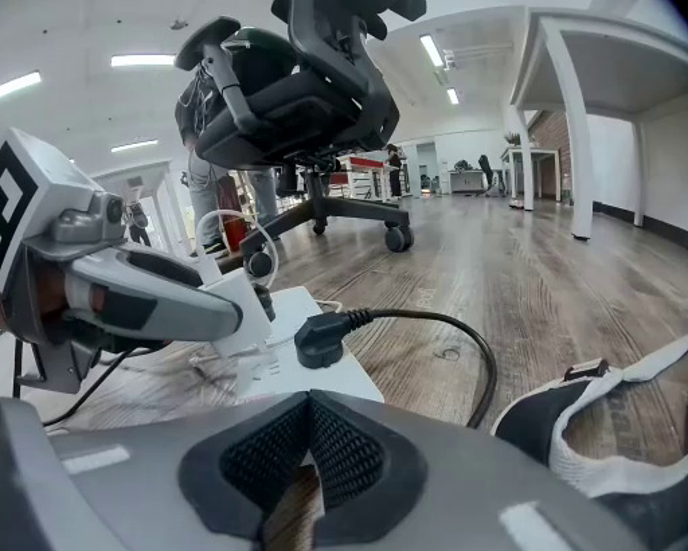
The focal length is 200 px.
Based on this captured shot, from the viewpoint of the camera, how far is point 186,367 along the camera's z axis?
0.176 m

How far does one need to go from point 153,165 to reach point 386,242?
1.651 m

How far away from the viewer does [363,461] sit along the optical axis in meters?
0.057

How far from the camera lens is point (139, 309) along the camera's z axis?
70mm

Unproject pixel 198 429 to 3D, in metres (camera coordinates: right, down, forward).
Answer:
(-0.053, 0.057, 0.050)

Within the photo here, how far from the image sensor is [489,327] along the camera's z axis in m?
0.197

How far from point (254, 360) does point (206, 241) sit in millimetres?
983

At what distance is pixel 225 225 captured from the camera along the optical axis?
0.983 metres

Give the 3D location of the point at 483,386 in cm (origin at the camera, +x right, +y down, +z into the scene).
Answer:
(11.2, 8.3, 13.2)

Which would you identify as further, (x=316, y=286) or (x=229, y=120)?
(x=229, y=120)

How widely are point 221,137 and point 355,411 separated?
2.273 ft

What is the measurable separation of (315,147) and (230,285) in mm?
590

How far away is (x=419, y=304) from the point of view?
0.862 feet

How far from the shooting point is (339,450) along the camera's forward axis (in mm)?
67

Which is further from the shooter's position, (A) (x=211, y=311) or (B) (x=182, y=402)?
(B) (x=182, y=402)

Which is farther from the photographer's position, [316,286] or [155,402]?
[316,286]

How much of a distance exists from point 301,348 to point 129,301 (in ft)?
0.354

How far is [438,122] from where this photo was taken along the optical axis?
189.99 inches

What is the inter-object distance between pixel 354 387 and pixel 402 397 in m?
0.047

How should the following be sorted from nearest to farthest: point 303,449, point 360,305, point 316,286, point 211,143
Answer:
point 303,449 < point 360,305 < point 316,286 < point 211,143

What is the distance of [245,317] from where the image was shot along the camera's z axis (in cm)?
12.4

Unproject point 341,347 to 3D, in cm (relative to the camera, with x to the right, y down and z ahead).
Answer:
(-0.1, 5.3, 14.5)

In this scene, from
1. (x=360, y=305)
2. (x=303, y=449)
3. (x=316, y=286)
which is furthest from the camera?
(x=316, y=286)
